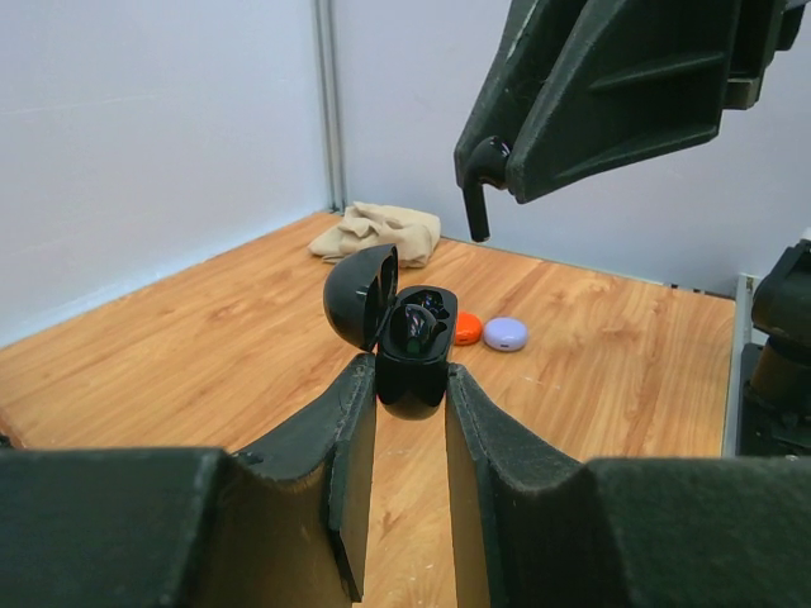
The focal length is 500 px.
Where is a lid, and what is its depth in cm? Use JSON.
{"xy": [361, 285], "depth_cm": 13.5}
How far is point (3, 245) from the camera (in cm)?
55.8
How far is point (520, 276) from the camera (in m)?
0.710
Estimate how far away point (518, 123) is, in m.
0.149
